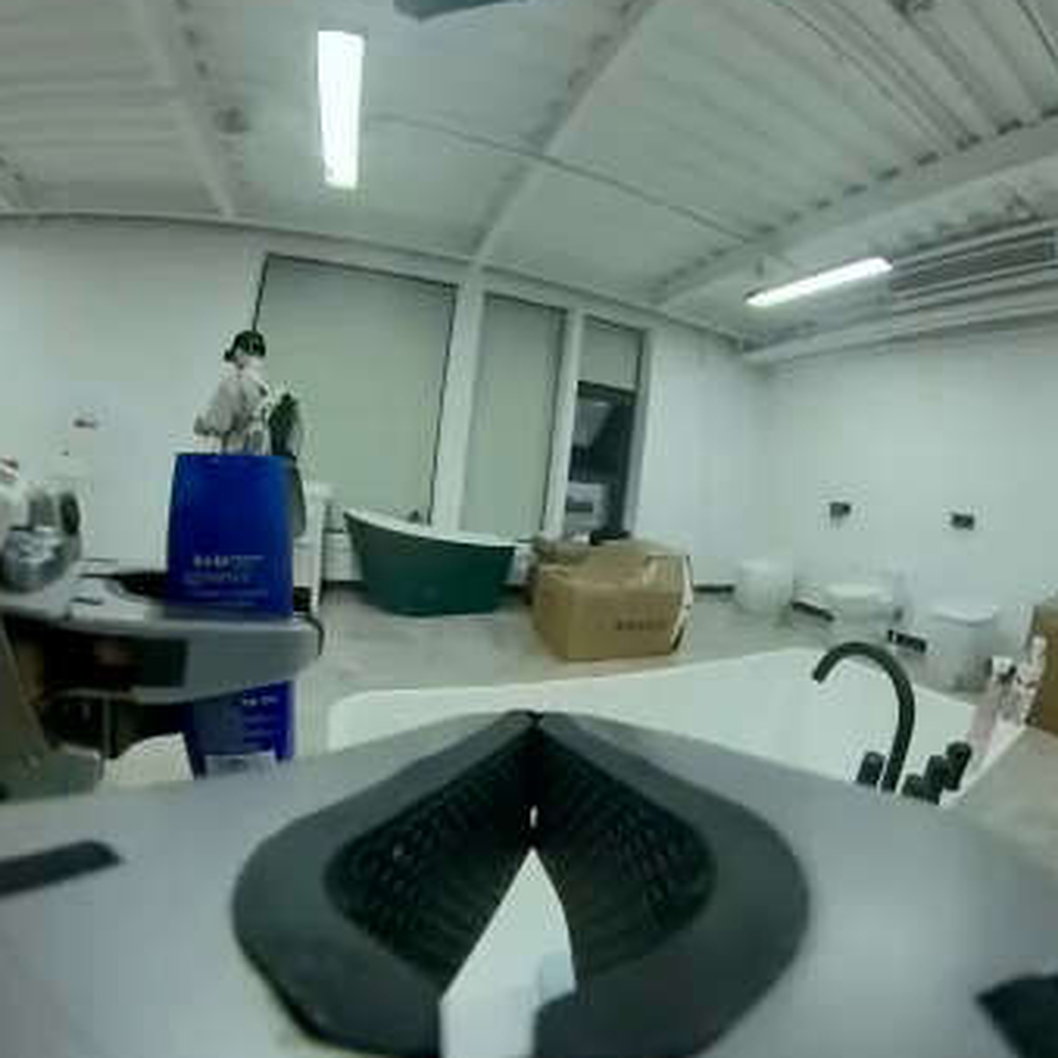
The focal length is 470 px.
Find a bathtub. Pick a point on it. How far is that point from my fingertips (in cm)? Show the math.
Where the fingertips would meet: pixel (515, 709), depth ≈ 10.7 cm
Bathtub: pixel (422, 569), depth ≈ 302.8 cm
Ahead = object depth - fingertip depth = 302.8 - 10.7 = 292.1 cm
Right of the fingertips ≈ -80.3 cm
Down from the fingertips ≈ 48.2 cm
Total distance = sqrt(ahead^2 + right^2 + down^2) = sqrt(292.1^2 + (-80.3)^2 + 48.2^2) = 306.7 cm
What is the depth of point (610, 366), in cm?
433.9
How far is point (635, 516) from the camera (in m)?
4.325
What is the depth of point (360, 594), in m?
3.408
